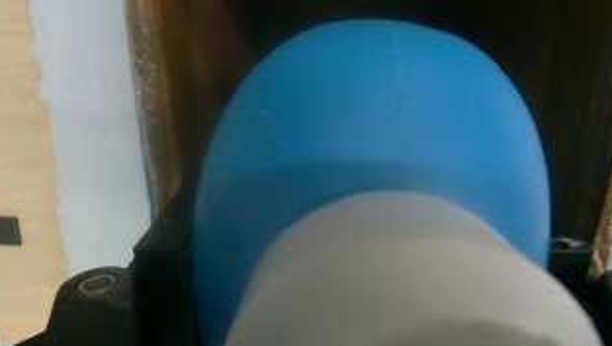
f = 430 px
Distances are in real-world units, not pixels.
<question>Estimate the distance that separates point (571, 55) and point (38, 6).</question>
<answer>0.272 meters.</answer>
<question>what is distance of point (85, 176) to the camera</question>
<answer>0.270 meters.</answer>
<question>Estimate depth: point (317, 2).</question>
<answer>0.230 meters.</answer>
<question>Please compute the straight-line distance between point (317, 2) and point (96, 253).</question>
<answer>0.215 meters.</answer>
